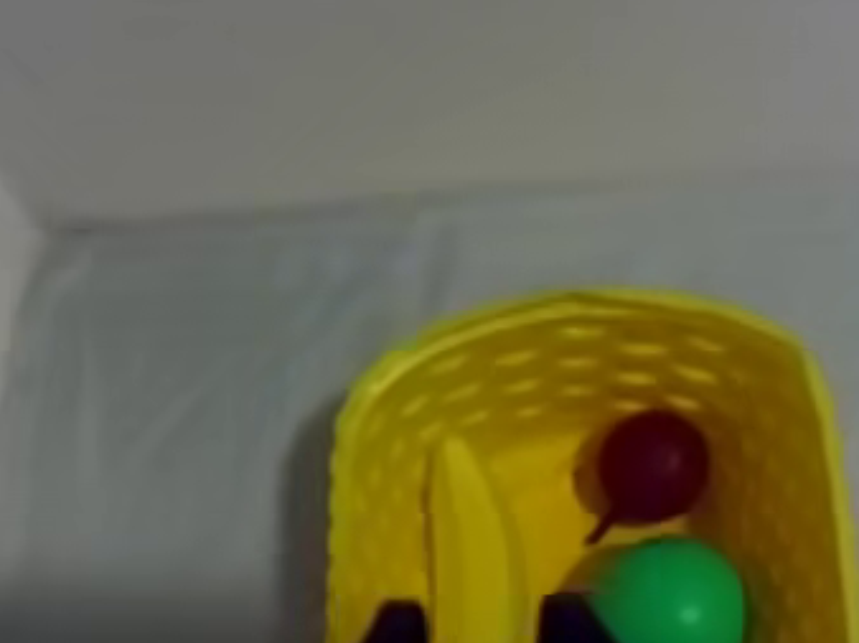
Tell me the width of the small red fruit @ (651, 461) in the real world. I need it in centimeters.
Approx. 5.2 centimeters.
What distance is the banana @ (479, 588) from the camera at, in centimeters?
Approx. 42.5 centimeters.
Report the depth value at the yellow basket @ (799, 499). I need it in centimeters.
Approx. 37.2 centimeters.
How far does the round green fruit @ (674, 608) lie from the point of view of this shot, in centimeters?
Approx. 36.9 centimeters.
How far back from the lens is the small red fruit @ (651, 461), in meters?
Approx. 0.415 meters.
